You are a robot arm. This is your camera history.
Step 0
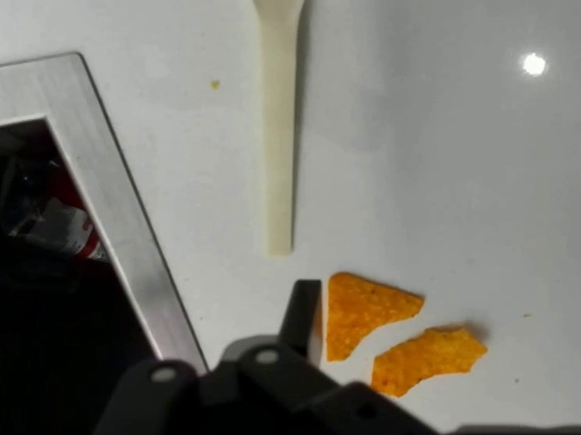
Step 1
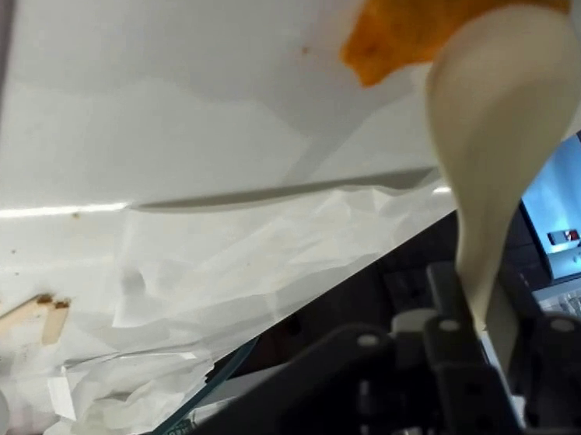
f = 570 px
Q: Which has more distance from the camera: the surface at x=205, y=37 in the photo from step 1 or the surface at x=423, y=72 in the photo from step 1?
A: the surface at x=423, y=72 in the photo from step 1
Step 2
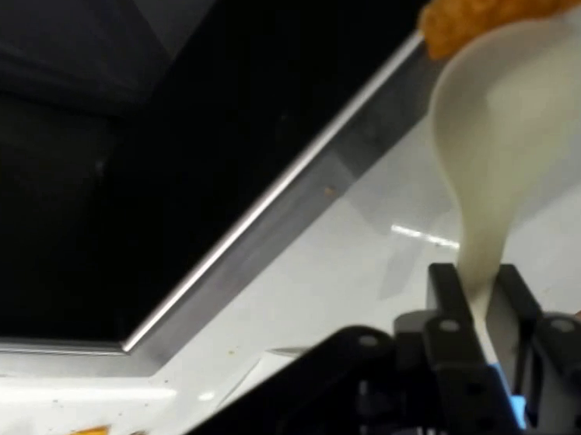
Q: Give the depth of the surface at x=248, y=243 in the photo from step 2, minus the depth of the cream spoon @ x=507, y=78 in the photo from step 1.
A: 23 mm
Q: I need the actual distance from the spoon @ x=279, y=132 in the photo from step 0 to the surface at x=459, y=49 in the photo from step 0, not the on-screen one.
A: 70 mm
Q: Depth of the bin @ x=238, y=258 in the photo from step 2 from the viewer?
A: 160 mm
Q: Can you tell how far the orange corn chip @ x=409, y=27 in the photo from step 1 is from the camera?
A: 120 mm
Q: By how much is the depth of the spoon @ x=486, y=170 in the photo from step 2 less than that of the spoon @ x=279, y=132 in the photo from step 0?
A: 61 mm
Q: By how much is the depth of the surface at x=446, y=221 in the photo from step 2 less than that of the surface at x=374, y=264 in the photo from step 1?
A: 1316 mm
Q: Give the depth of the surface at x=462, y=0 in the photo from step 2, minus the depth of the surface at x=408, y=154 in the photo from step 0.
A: -105 mm
